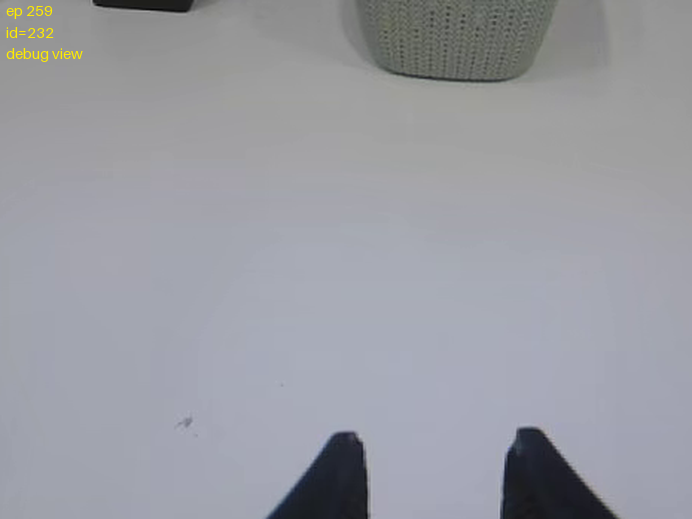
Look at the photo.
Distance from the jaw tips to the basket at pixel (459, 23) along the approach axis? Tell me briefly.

The basket at pixel (459, 23) is 42.3 centimeters ahead.

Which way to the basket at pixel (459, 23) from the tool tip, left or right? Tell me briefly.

Right, no doubt.

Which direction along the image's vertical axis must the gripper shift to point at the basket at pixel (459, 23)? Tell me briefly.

Up, toward the basket at pixel (459, 23).

